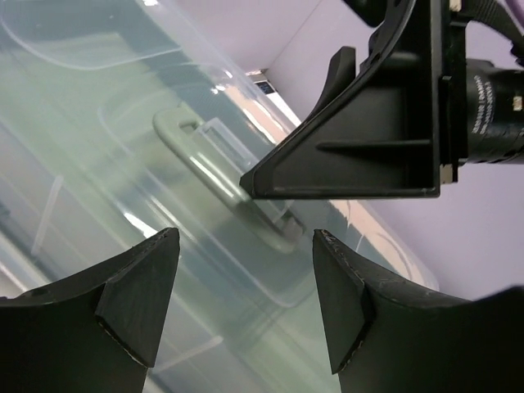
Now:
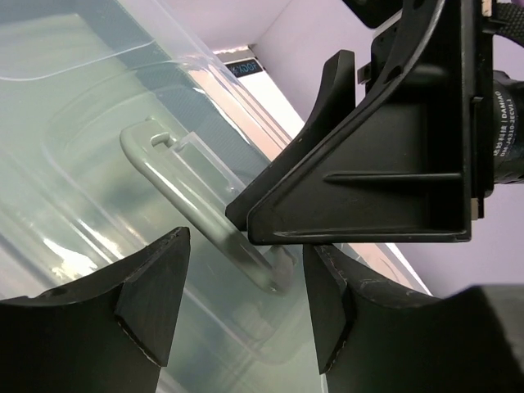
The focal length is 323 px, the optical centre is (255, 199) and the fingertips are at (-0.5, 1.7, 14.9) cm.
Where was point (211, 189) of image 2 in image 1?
[230, 161]
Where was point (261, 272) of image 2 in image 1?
[273, 237]
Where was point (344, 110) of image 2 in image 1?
[338, 93]
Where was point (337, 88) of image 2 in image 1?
[339, 79]
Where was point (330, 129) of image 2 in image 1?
[324, 107]
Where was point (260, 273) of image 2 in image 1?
[272, 238]
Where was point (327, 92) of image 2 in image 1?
[331, 83]
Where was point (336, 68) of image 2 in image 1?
[339, 62]
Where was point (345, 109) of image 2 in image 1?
[339, 92]
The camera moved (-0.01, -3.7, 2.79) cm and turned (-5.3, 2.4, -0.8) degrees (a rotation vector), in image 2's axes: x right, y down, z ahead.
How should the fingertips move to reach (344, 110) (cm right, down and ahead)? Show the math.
Same point in image 1: (338, 93)
Lens distortion: small
With the camera's turn undone = (338, 93) rotated by (5.3, -2.4, 0.8) degrees = (328, 61)
Shift in y = 61 - 110 = -49 px
Pixels from centre = 61 - 199 = -138 px
Depth = (focal length × move down - pixels from centre × move ahead) / shift = (323 × (-3.7) - (-138) × 2.79) / (-49) = (-1195.1 - (-385.02)) / (-49) = -810.08 / (-49) = 16.5 cm
Right of the camera = (x - centre x) × depth / focal length = (344 - 255) × 16.5 / 323 = 4.5 cm
Down from the camera = (y - centre y) × depth / focal length = (110 - 199) × 16.5 / 323 = -4.5 cm
From the fingertips = (right, down, depth) - fingertips = (4.5, -4.5, 16.5) - (-0.5, 1.7, 14.9) = (5.0, -6.2, 1.6) cm
Between the fingers? no
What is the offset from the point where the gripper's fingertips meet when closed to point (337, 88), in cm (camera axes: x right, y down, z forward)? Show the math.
Same point in image 1: (339, 79)
Lens distortion: small
With the camera's turn undone = (339, 79) rotated by (5.3, -2.4, 0.8) degrees = (330, 46)
Shift in y = 46 - 88 = -42 px
Pixels from centre = 46 - 199 = -153 px
Depth = (focal length × move down - pixels from centre × move ahead) / shift = (323 × (-3.7) - (-153) × 2.79) / (-42) = (-1195.1 - (-426.87)) / (-42) = -768.23 / (-42) = 18.3 cm
Right of the camera = (x - centre x) × depth / focal length = (337 - 255) × 18.3 / 323 = 4.6 cm
Down from the camera = (y - centre y) × depth / focal length = (88 - 199) × 18.3 / 323 = -6.3 cm
From the fingertips = (right, down, depth) - fingertips = (4.6, -6.3, 18.3) - (-0.5, 1.7, 14.9) = (5.1, -8.0, 3.4) cm
Between the fingers? no
